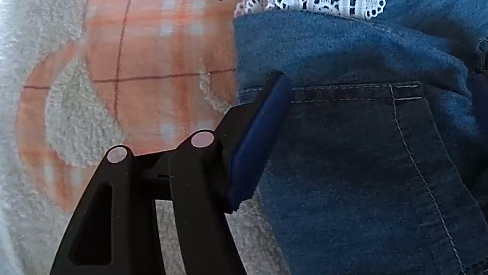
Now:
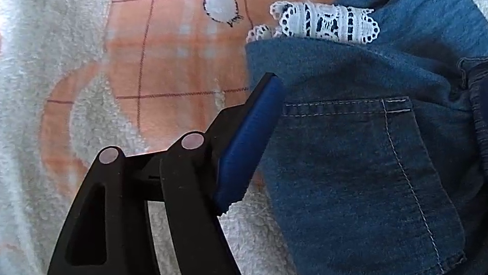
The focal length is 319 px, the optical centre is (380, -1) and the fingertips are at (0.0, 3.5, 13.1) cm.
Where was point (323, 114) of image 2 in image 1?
[322, 100]
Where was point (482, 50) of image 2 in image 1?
out of view
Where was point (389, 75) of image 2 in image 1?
[398, 55]
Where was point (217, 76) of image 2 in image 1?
[203, 55]
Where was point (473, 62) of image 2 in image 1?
out of view
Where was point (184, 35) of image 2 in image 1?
[168, 10]
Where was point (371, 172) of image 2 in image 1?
[379, 168]
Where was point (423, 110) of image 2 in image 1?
[437, 97]
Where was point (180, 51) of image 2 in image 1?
[163, 28]
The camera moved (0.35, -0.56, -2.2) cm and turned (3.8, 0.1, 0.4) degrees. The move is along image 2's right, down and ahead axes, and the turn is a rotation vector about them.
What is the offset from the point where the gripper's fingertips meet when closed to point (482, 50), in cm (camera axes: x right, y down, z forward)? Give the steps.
Match in image 1: out of view, so can't triangulate
Depth by eye ≈ 22.8 cm
Right of the camera ≈ 7.7 cm
Down from the camera ≈ 3.8 cm
From the fingertips = (right, down, depth) - fingertips = (7.7, 3.8, 22.8) - (0.0, 3.5, 13.1) = (7.7, 0.3, 9.7) cm
Between the fingers? no
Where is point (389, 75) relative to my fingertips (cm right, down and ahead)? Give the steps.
Match in image 1: (398, 55)
Lens distortion: small
Without the rotation = (398, 55) rotated by (-3.8, -0.1, -0.4) degrees = (398, 77)
Parallax in x = 398 - 389 = 9 px, too small to triangulate
Depth by eye ≈ 15.8 cm
Right of the camera = (x - centre x) × depth / focal length = (389 - 380) × 15.8 / 319 = 0.4 cm
Down from the camera = (y - centre y) × depth / focal length = (75 - (-1)) × 15.8 / 319 = 3.8 cm
From the fingertips = (right, down, depth) - fingertips = (0.4, 3.8, 15.8) - (0.0, 3.5, 13.1) = (0.4, 0.3, 2.7) cm
Between the fingers? no
